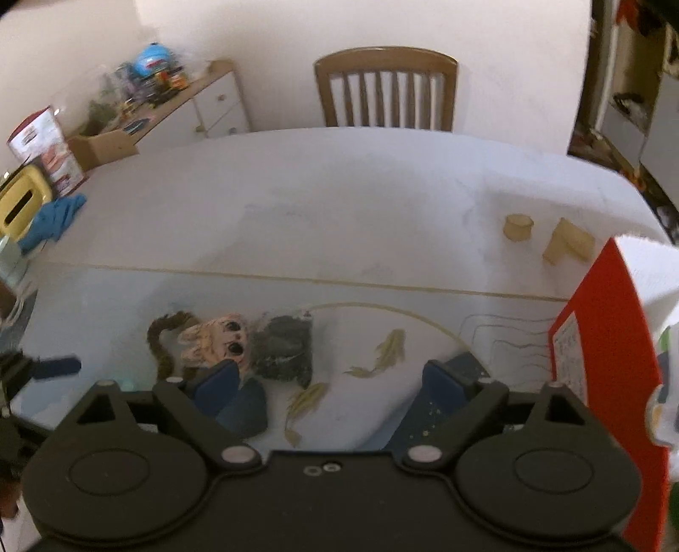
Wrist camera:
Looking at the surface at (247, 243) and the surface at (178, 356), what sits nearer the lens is the surface at (178, 356).
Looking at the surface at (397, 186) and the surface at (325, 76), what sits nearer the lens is the surface at (397, 186).
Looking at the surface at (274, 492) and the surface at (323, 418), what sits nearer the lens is the surface at (274, 492).
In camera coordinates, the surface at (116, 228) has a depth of 389 millimetres.
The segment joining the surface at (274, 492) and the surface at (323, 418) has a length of 164 millimetres.
